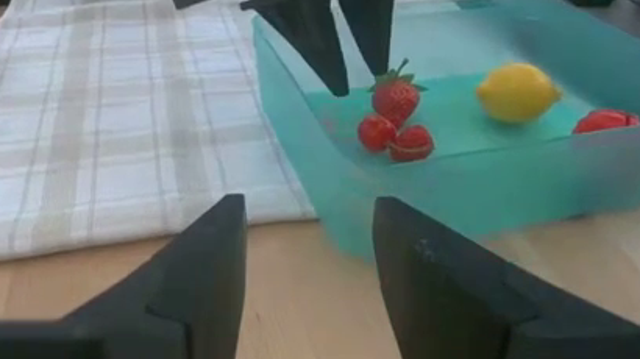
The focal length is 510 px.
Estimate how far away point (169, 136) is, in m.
0.356
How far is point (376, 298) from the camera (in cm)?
25.7
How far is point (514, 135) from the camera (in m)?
0.371
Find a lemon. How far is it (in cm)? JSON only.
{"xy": [519, 94], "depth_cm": 35.5}
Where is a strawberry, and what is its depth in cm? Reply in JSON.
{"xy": [411, 149], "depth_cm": 32.6}
